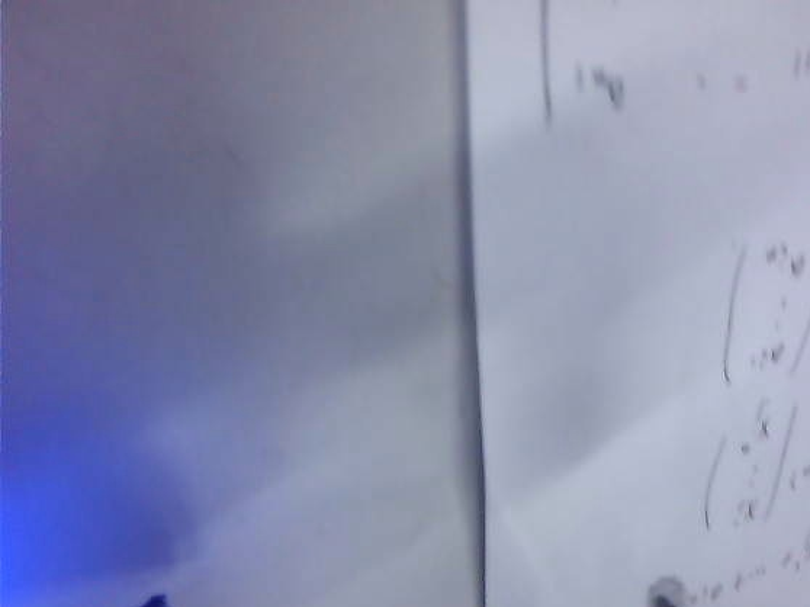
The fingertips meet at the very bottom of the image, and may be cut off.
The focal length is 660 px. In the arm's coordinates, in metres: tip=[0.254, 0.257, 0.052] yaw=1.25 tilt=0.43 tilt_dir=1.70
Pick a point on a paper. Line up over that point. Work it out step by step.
Paper: pixel (701, 173)
Spot straight below the gripper: (371, 507)
Gap right in the image: about 0.059 m
Gap up in the image: about 0.057 m
Image right, in the arm's axes = (cos(yaw), sin(yaw)) = (cos(1.25), sin(1.25)) = (0.315, 0.949)
Image up, in the arm's axes = (-sin(yaw), cos(yaw)) = (-0.949, 0.315)
Move = gap right * image right + gap up * image up = 0.059 * (0.315, 0.949) + 0.057 * (-0.949, 0.315) = (-0.036, 0.074) m
New position = tip + move = (0.254, 0.257) + (-0.036, 0.074) = (0.218, 0.331) m
Length of the move = sqrt((-0.036)^2 + 0.074^2) = 0.082 m
Lined up already (within 0.02 m)? 0.082 >= 0.02, so no
